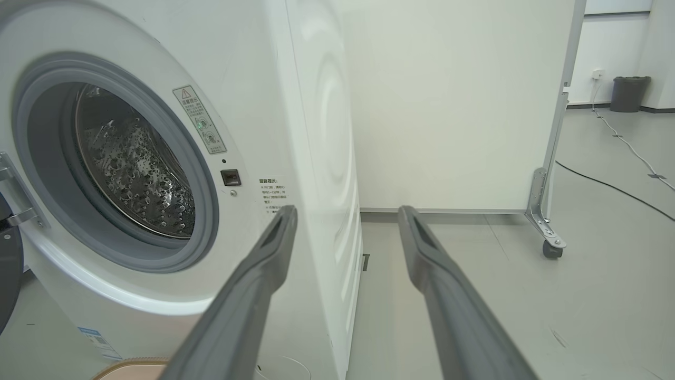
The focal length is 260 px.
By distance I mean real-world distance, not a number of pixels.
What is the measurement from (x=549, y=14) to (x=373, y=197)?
0.649 metres

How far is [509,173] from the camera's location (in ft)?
2.590

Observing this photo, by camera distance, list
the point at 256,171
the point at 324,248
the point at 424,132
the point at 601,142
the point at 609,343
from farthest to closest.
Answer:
the point at 601,142 > the point at 424,132 > the point at 609,343 > the point at 324,248 > the point at 256,171

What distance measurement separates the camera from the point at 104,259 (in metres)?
0.429

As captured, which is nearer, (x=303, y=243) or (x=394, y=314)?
(x=303, y=243)

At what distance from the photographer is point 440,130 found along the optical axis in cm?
76.5

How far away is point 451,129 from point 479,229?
1.265 feet

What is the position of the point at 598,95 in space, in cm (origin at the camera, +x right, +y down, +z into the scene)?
(241.0, -102.8, 227.9)

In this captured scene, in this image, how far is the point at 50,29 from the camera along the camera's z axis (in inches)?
10.13

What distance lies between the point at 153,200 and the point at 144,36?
0.459 metres

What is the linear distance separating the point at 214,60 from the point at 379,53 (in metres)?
0.584

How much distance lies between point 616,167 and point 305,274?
1.642 m

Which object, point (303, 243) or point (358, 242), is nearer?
point (303, 243)

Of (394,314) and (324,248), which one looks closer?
(324,248)

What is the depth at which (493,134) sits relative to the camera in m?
0.741

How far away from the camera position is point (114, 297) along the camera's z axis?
0.447m

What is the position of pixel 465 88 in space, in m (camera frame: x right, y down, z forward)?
(0.347, -0.321, 0.695)

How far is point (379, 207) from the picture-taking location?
94.1cm

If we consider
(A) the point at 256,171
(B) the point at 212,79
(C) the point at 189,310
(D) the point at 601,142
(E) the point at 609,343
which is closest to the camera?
(B) the point at 212,79

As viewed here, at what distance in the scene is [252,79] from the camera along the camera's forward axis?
0.238 meters

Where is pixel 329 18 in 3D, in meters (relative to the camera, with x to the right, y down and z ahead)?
(-0.010, -0.312, 0.428)

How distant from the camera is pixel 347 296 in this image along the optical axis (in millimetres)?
517

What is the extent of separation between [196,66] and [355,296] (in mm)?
570
